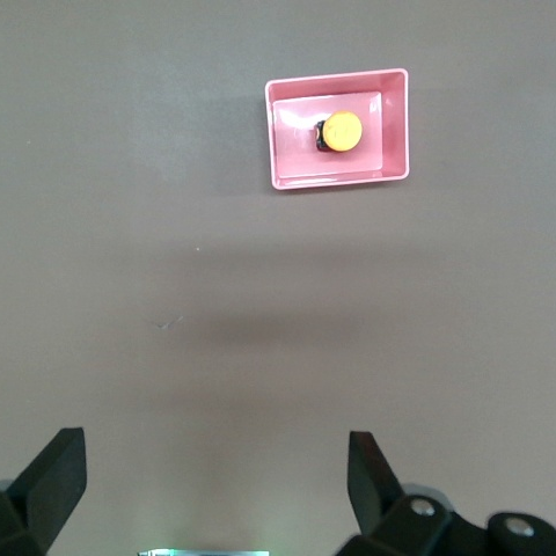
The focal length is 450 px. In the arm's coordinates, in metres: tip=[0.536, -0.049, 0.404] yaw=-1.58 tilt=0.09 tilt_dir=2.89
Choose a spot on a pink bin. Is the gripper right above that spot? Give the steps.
Pink bin: at (302, 101)
Spot straight below the gripper: (246, 259)
Gap right in the image ≈ 0.069 m
Gap up in the image ≈ 0.186 m
Image right, in the arm's axes = (cos(yaw), sin(yaw)) = (cos(-1.58), sin(-1.58)) = (-0.009, -1.000)
Image up, in the arm's axes = (-sin(yaw), cos(yaw)) = (1.000, -0.009)
Move = gap right × image right + gap up × image up = 0.069 × (-0.009, -1.000) + 0.186 × (1.000, -0.009) = (0.185, -0.071) m
Target = tip + move = (0.536, -0.049) + (0.185, -0.071) = (0.721, -0.120) m
Distance to move = √(0.185² + (-0.071)²) = 0.198 m
Lined up (within 0.02 m)? 0.198 ≥ 0.02, so no
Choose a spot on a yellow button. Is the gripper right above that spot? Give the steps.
Yellow button: at (342, 127)
Spot straight below the gripper: (246, 259)
Gap right in the image ≈ 0.101 m
Gap up in the image ≈ 0.147 m
Image right, in the arm's axes = (cos(yaw), sin(yaw)) = (cos(-1.58), sin(-1.58)) = (-0.009, -1.000)
Image up, in the arm's axes = (-sin(yaw), cos(yaw)) = (1.000, -0.009)
Move = gap right × image right + gap up × image up = 0.101 × (-0.009, -1.000) + 0.147 × (1.000, -0.009) = (0.146, -0.102) m
Target = tip + move = (0.536, -0.049) + (0.146, -0.102) = (0.682, -0.151) m
Distance to move = √(0.146² + (-0.102)²) = 0.178 m
Lined up (within 0.02 m)? 0.178 ≥ 0.02, so no
